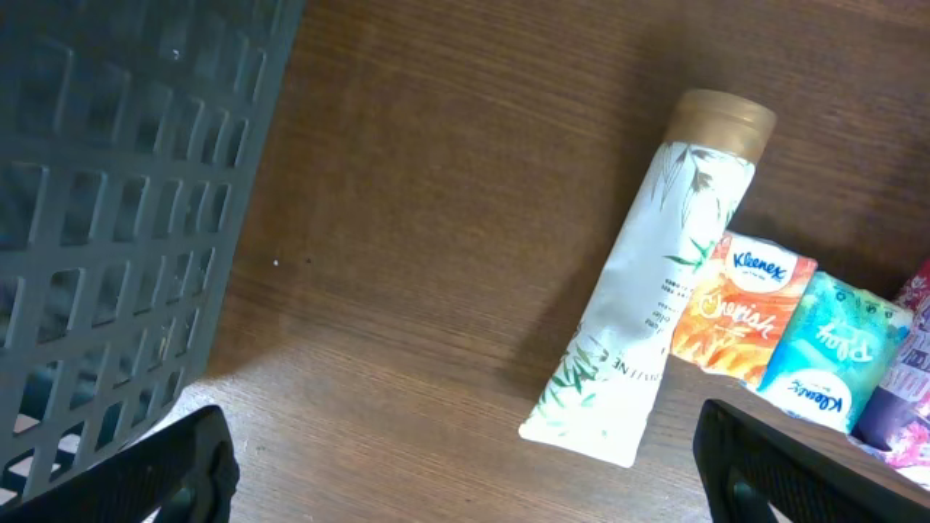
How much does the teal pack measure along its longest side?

about 7.5 cm

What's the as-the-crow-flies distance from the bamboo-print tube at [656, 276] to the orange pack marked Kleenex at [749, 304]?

about 5.6 cm

